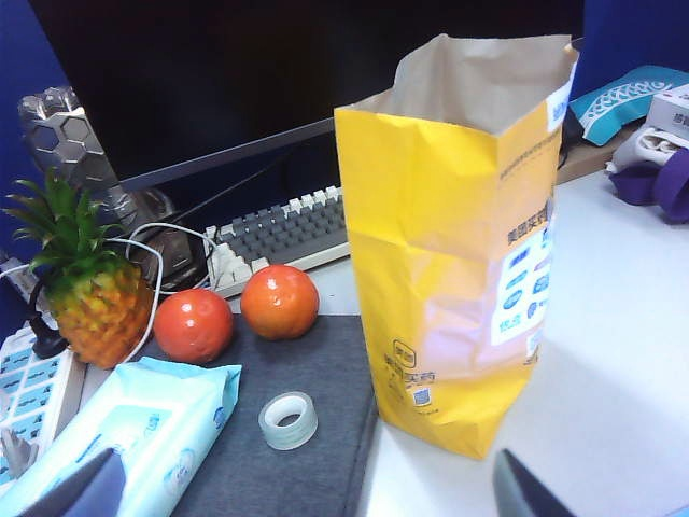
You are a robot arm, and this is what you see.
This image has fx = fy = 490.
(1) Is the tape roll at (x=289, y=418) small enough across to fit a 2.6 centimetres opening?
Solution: No.
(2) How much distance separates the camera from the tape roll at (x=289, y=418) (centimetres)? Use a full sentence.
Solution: From the viewpoint of this photo, the tape roll at (x=289, y=418) is 41.9 centimetres away.
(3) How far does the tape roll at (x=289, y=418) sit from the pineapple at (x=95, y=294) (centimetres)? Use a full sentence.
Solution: The direct distance between the pineapple at (x=95, y=294) and the tape roll at (x=289, y=418) works out to 25.2 centimetres.
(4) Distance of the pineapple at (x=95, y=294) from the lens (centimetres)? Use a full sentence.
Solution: The distance from the camera to the pineapple at (x=95, y=294) is 51.0 centimetres.
